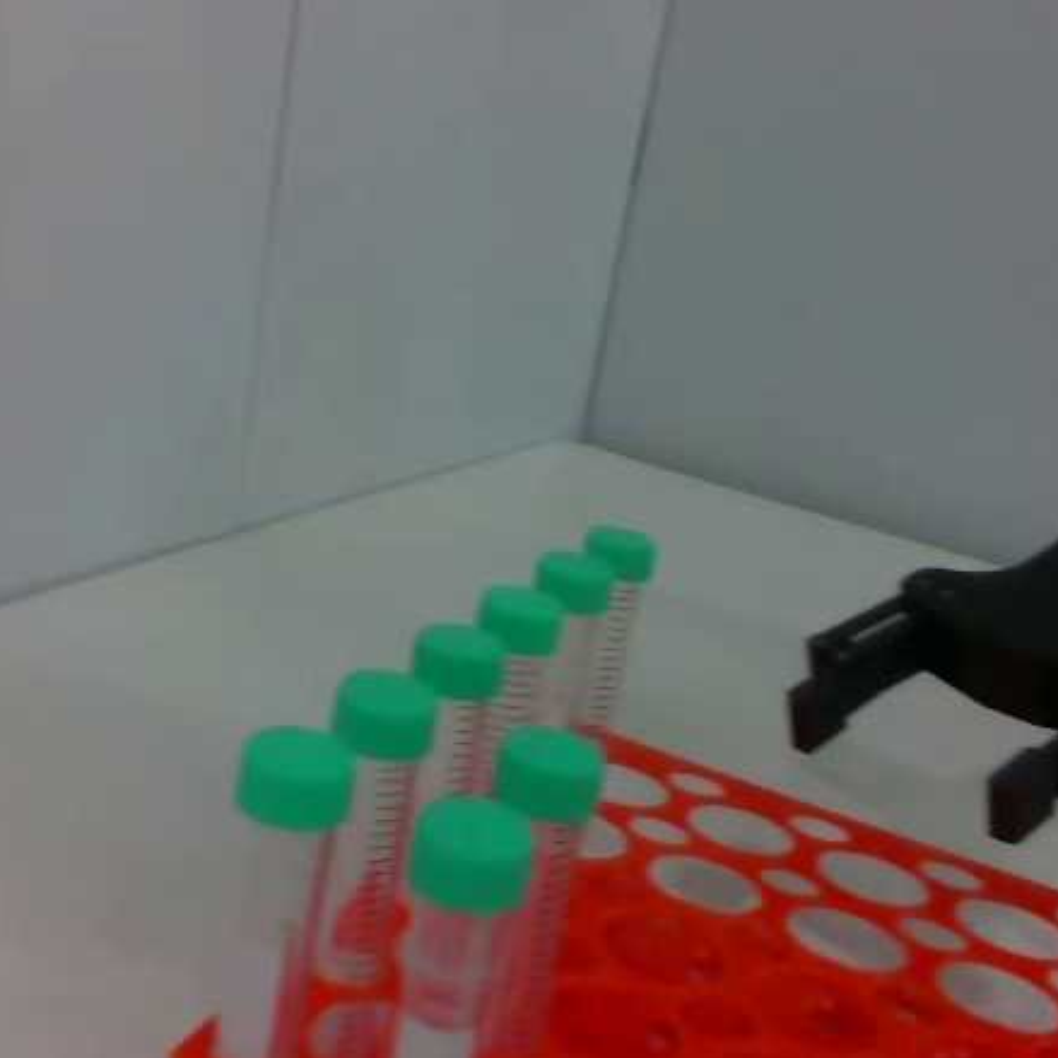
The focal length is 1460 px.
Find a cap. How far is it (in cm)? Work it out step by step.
Position in the image: (471, 854)
Edges: (412, 847), (531, 864)
Apparent span = sqrt((531 - 412)^2 + (864 - 847)^2) = 120 px
Physical span ≈ 2.1 cm
Depth = focal length * physical span / apparent span = 1460 * 2.1 / 120 = 25.6 cm
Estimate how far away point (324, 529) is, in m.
0.750
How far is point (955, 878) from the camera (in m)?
0.403
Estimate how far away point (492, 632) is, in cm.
35.4
